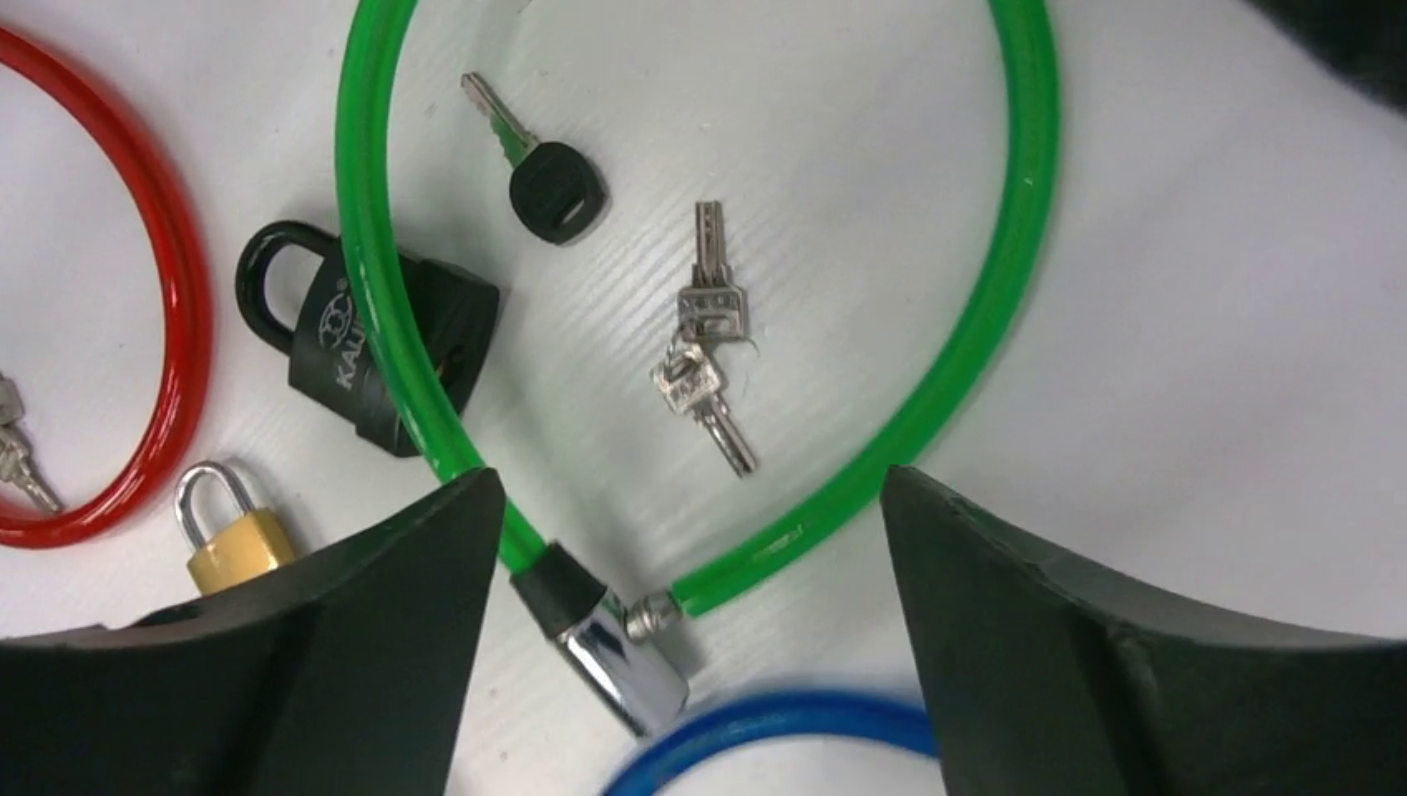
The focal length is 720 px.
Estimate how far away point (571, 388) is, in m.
0.218
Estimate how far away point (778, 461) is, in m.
0.204
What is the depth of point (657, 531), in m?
0.213
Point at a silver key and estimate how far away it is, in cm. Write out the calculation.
Pixel: (686, 377)
Edges: (668, 352), (752, 469)
Size in the image = √((752 - 668)² + (469 - 352)²) = 144 px
Real size ≈ 4.2 cm
Distance from the camera = focal length × real size / size in the image = 720 × 4.2 / 144 = 21.0 cm
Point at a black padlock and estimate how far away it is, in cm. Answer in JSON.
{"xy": [334, 373], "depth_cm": 21.0}
